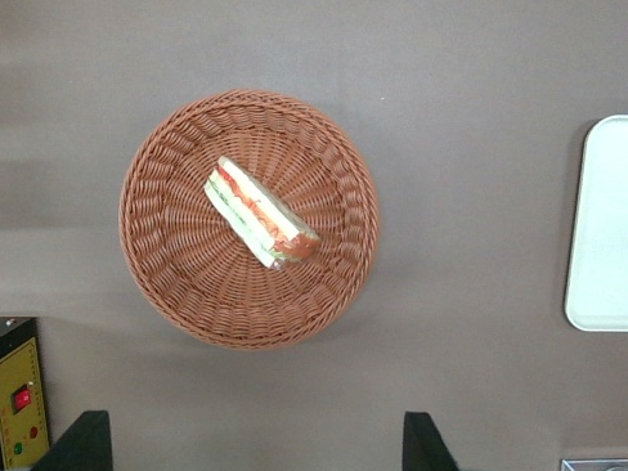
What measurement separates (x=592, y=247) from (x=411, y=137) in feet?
0.873

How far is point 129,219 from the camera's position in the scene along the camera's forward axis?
1.842ft

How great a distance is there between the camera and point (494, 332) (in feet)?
2.114

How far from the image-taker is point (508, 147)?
0.611m

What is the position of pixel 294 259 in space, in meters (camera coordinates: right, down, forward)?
(-0.021, 0.025, 0.515)

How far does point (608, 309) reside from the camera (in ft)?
2.098

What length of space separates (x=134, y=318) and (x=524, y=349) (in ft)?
1.662

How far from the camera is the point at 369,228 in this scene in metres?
0.566

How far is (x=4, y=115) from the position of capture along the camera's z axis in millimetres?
590

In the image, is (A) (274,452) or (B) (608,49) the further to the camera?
(A) (274,452)

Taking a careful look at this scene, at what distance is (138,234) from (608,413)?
2.131 feet

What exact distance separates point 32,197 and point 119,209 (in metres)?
0.136

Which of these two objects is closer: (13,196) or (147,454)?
(13,196)

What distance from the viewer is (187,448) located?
657mm

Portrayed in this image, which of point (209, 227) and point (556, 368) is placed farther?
point (556, 368)

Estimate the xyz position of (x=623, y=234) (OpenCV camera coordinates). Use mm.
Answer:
(382, 0, 626)

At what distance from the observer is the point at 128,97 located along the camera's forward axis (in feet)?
1.942

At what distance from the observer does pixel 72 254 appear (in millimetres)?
617

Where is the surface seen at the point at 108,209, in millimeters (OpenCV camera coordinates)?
(-254, -32, 610)

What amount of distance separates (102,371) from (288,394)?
0.813ft

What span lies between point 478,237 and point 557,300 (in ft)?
0.443
